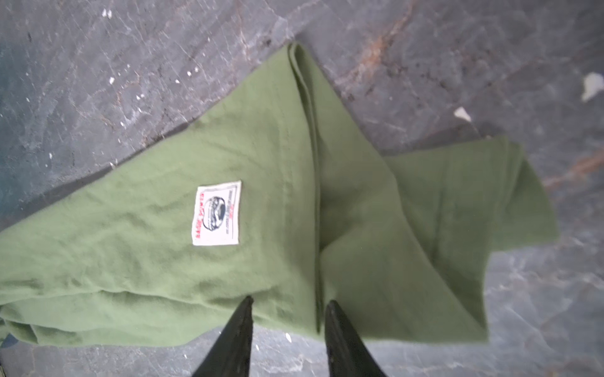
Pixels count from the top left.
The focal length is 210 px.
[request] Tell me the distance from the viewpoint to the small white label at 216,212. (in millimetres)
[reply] 150
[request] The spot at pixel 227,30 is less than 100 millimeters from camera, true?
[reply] No
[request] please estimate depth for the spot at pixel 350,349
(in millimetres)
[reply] 64
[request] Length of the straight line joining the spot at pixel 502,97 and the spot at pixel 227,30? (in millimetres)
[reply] 170
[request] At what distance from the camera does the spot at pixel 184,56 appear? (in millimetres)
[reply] 167
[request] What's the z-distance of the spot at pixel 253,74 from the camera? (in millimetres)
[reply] 143
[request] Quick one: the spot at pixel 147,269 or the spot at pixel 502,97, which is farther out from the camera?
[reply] spot at pixel 147,269
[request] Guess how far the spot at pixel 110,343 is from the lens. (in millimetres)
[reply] 235
